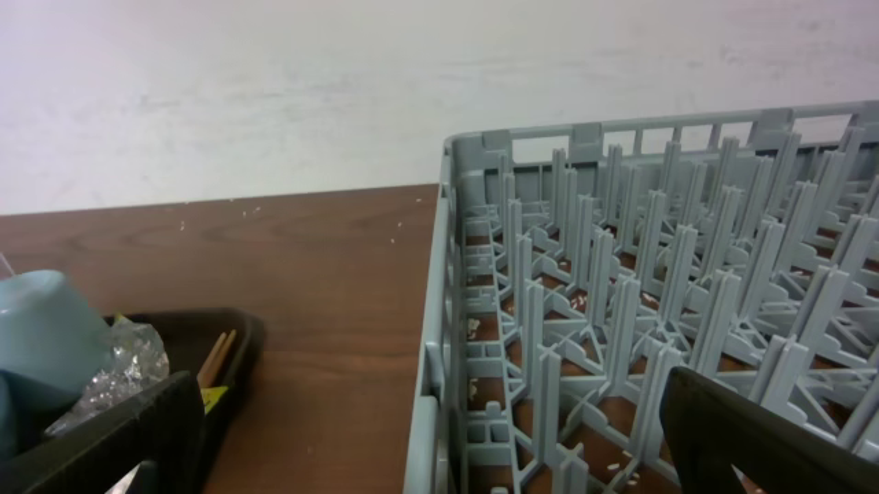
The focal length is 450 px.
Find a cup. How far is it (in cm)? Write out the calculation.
Pixel: (52, 328)
Edge pixels: (55, 272), (55, 408)
Size in the image = 408 - 272 = 136 px
Physical size ≈ 9.5 cm
Distance = focal length × physical size / size in the image = 450 × 9.5 / 136 = 31.4 cm
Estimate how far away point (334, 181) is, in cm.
62.6
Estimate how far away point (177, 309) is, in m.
0.422
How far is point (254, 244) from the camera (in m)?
0.518
